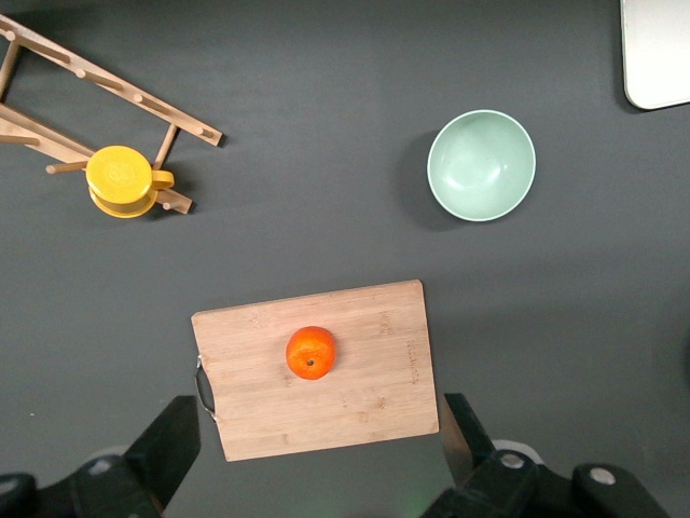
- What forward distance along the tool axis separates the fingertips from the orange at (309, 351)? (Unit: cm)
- about 37.6 cm
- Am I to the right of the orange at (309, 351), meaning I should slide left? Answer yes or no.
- yes
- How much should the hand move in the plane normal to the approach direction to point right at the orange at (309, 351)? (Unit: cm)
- left by 4.0 cm, down by 8.6 cm
